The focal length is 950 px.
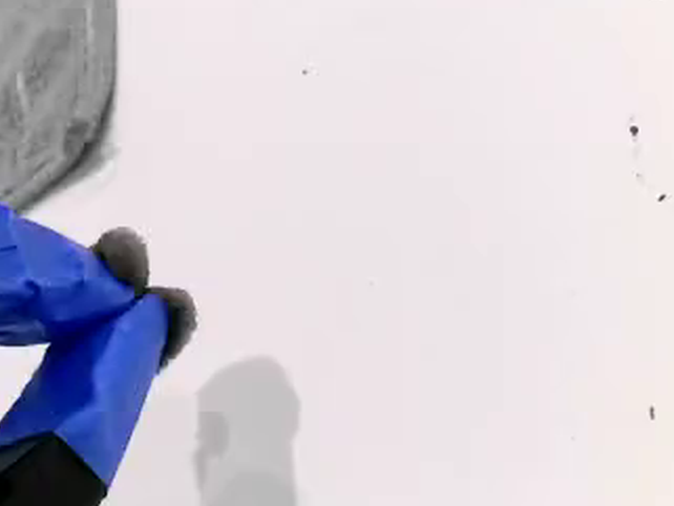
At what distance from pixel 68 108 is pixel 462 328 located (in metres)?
0.12

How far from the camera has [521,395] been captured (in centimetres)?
13.3

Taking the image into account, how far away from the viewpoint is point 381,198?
15.6 cm

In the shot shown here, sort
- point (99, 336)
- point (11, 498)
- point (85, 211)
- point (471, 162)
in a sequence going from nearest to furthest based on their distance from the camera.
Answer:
point (11, 498)
point (99, 336)
point (471, 162)
point (85, 211)

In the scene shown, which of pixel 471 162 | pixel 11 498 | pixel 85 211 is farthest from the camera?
pixel 85 211

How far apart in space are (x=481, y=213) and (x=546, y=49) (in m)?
0.03

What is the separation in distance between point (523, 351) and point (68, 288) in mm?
62

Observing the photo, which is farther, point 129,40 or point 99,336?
point 129,40

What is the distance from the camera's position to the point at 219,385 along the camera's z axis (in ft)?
0.55

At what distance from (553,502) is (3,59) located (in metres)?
0.18

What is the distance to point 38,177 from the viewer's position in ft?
0.70

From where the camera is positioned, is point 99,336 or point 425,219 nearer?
point 99,336

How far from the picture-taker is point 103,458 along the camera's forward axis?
105mm

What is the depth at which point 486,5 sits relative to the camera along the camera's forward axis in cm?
15.3

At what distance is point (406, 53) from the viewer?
6.33 inches

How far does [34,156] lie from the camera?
8.55 inches

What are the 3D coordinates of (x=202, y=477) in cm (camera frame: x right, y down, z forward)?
(-2.3, 3.8, 16.3)

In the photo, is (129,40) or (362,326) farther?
(129,40)

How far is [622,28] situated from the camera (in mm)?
138

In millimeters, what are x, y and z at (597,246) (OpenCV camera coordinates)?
(34, -1, 132)

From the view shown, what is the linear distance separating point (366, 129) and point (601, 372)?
0.06m

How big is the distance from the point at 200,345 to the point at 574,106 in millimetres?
77

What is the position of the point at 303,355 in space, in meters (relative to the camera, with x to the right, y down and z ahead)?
(-0.006, 0.017, 0.157)
